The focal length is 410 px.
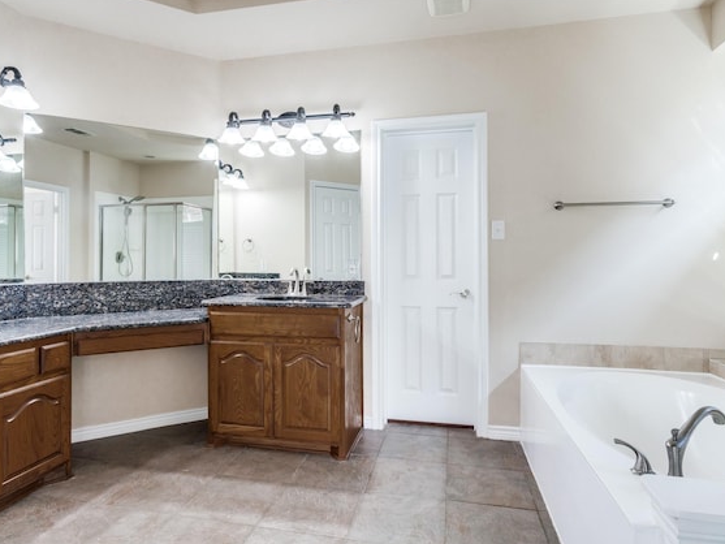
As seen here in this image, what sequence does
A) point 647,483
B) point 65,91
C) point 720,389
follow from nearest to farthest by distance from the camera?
1. point 647,483
2. point 720,389
3. point 65,91

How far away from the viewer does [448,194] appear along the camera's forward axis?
9.17 ft

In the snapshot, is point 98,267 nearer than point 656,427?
No

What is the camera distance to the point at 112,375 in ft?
8.50

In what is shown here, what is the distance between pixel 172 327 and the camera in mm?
2297

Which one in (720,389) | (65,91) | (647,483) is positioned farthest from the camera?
(65,91)

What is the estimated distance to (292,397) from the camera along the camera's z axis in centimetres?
232

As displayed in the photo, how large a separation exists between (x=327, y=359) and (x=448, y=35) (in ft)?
6.98

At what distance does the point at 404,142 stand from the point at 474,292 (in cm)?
112

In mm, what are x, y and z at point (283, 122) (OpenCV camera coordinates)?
(-546, -1016, 2802)

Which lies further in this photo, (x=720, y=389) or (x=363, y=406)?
(x=363, y=406)

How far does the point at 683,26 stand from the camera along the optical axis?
2.36m

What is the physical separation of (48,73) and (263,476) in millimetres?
2639

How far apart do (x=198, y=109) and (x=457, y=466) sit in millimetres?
2798

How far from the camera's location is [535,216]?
252 centimetres

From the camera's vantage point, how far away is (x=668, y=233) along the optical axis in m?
2.38

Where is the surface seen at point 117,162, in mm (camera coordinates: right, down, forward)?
(-1583, -709, 2611)

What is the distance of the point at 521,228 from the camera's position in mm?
2538

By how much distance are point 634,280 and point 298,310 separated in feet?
6.31

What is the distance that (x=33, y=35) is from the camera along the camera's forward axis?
2358 mm

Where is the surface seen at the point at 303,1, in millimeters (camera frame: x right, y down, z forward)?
(-324, -1480, 2255)

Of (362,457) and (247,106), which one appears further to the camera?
(247,106)

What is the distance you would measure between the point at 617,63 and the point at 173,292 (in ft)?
10.1
